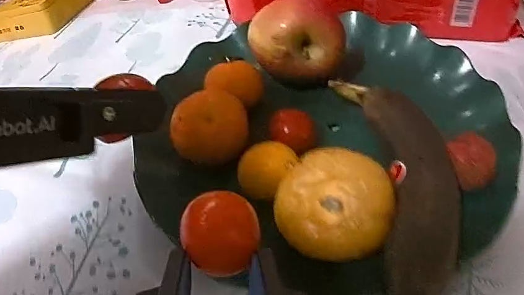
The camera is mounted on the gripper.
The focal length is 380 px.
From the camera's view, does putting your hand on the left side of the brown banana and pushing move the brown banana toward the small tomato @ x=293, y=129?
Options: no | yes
no
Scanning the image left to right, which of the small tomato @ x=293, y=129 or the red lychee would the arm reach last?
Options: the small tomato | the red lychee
the red lychee
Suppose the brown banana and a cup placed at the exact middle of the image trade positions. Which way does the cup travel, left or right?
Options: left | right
right
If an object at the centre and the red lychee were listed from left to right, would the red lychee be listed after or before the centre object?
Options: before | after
after
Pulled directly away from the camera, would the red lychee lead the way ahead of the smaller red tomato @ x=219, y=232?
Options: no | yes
yes
